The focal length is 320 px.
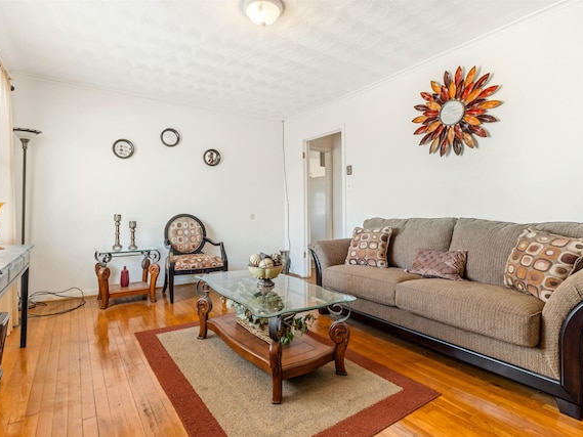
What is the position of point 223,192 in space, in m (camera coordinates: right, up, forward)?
(-0.99, 0.37, 4.68)

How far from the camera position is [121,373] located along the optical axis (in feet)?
6.58

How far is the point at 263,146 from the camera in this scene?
5.05 m

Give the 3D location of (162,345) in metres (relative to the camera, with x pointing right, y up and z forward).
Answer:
(-0.98, -0.96, 2.40)

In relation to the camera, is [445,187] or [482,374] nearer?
[482,374]

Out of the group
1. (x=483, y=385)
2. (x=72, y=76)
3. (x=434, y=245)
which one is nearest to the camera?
(x=483, y=385)

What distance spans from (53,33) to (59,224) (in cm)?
198

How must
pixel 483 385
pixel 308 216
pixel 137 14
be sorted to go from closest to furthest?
1. pixel 483 385
2. pixel 137 14
3. pixel 308 216

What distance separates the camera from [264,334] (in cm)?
207

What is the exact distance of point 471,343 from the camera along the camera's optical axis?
201 centimetres

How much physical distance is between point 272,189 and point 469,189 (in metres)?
2.91

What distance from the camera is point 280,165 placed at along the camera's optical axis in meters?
5.20

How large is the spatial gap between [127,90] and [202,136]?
1058 millimetres

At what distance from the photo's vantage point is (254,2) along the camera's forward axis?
218cm

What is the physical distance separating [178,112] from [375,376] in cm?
390

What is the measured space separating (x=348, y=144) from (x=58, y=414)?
365cm

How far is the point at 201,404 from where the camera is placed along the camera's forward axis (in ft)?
5.53

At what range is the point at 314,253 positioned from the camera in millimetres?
3184

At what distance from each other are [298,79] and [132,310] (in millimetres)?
3029

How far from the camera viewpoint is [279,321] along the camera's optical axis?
1.74m

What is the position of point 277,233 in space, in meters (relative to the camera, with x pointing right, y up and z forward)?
(-0.24, -0.25, 5.19)

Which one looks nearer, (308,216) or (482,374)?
(482,374)

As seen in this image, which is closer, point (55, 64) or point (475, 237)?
point (475, 237)
